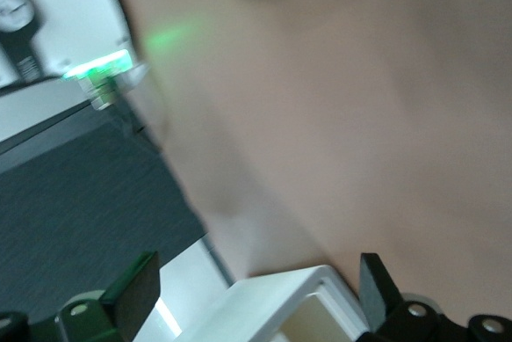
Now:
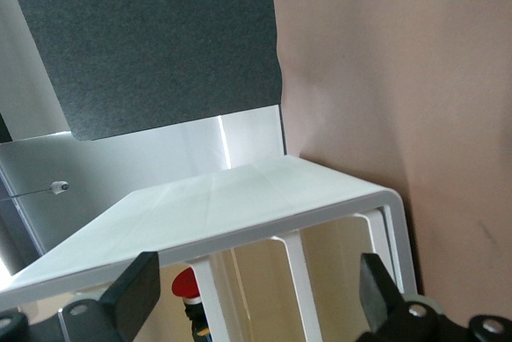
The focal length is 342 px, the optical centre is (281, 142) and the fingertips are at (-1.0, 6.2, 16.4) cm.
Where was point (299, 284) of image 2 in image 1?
out of view
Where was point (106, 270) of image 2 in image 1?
out of view
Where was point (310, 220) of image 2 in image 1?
[281, 316]
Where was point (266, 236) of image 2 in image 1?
out of view
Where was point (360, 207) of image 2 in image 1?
[308, 288]
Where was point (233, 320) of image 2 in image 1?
out of view
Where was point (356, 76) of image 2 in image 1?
[262, 201]
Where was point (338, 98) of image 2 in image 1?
[256, 219]
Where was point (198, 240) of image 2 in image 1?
out of view
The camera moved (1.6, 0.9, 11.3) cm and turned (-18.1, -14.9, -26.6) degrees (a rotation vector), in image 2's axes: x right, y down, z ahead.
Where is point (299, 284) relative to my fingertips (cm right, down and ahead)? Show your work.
Match in image 1: out of view, so can't triangulate
Estimated depth ~ 24.7 cm
Right of the camera = (x - centre x) * depth / focal length = (299 - 281) * 24.7 / 342 = 1.3 cm
Down from the camera = (y - centre y) * depth / focal length = (284 - 142) * 24.7 / 342 = 10.3 cm
From the fingertips = (right, down, depth) - fingertips = (1.3, 10.3, 24.7) - (-1.0, 6.2, 16.4) = (2.3, 4.1, 8.3) cm
Between the fingers? no
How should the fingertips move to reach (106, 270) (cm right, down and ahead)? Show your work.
Match in image 1: out of view, so can't triangulate
Estimated depth ~ 21.8 cm
Right of the camera ~ -11.3 cm
Down from the camera ~ 8.2 cm
From the fingertips = (right, down, depth) - fingertips = (-11.3, 8.2, 21.8) - (-1.0, 6.2, 16.4) = (-10.3, 2.0, 5.4) cm
Between the fingers? no
